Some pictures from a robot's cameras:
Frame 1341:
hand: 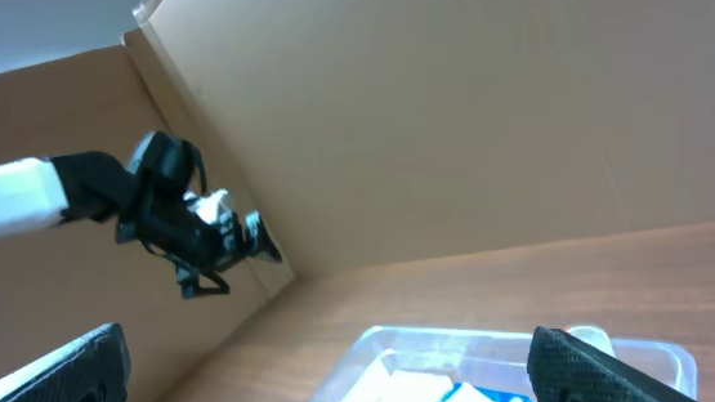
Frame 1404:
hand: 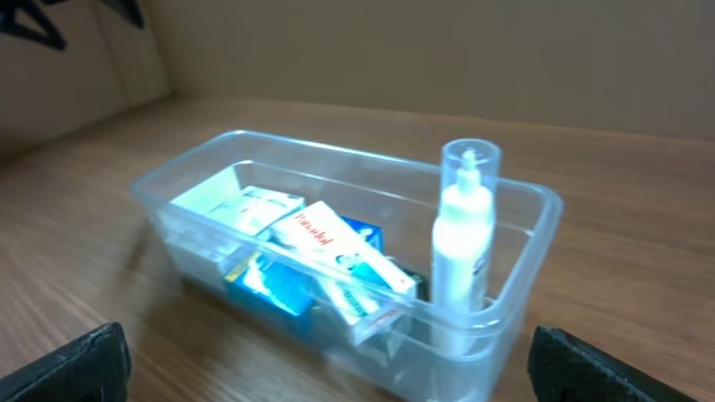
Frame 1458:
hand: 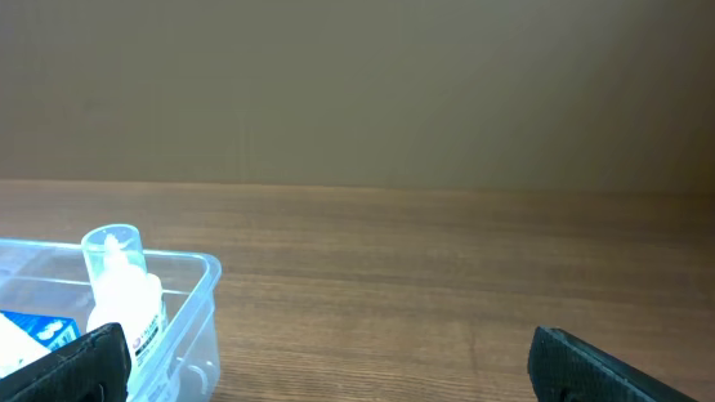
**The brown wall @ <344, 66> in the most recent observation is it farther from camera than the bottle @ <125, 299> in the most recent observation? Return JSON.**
{"estimate": true}

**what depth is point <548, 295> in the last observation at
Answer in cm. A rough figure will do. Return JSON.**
{"estimate_cm": 41}

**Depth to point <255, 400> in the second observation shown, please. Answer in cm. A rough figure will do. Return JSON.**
{"estimate_cm": 27}

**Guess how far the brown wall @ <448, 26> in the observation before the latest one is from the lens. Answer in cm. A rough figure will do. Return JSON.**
{"estimate_cm": 59}

